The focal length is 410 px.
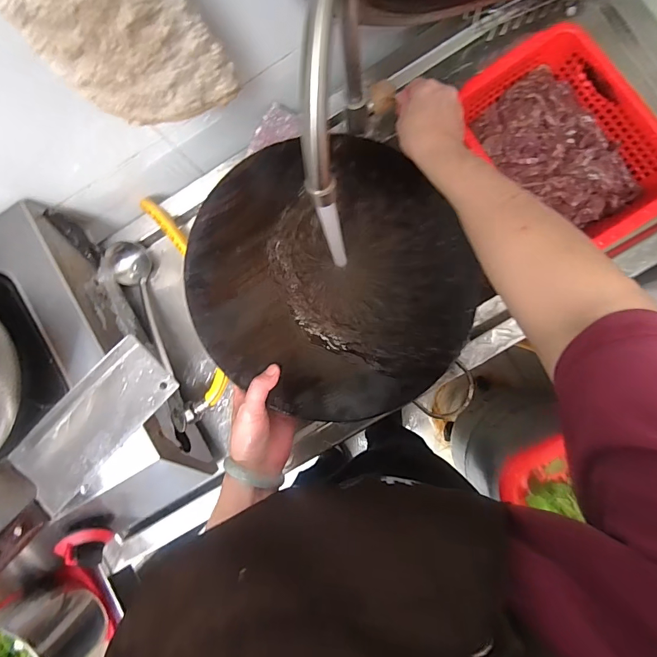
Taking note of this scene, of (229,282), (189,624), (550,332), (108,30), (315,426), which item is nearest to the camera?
(108,30)

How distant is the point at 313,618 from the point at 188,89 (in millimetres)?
344

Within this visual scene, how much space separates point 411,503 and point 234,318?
0.863 feet

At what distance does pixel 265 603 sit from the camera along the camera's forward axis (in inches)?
9.38

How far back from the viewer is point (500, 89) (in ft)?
1.75

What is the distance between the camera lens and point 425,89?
38.4 centimetres

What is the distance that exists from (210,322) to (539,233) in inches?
12.84

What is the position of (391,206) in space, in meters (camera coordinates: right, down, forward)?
(0.074, -0.145, 0.473)

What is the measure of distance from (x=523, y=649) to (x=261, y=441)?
292 millimetres

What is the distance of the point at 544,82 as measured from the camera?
529mm

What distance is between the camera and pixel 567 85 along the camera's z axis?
523 mm

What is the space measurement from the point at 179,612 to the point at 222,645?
53 millimetres

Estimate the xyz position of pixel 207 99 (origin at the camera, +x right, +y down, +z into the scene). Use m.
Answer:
(-0.095, -0.179, 0.305)

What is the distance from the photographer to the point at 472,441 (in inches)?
37.52

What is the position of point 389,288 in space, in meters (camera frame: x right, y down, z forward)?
(0.070, -0.048, 0.468)

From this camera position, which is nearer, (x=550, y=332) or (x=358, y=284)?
(x=550, y=332)

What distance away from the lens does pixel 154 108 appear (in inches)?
10.89

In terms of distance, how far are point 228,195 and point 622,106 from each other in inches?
19.51

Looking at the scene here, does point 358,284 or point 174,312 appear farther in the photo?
point 174,312

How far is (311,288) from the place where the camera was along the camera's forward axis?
459 mm

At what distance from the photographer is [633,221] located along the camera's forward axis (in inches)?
19.06

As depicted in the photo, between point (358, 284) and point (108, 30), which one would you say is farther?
point (358, 284)

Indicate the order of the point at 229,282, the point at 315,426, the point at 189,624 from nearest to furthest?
the point at 189,624 < the point at 229,282 < the point at 315,426
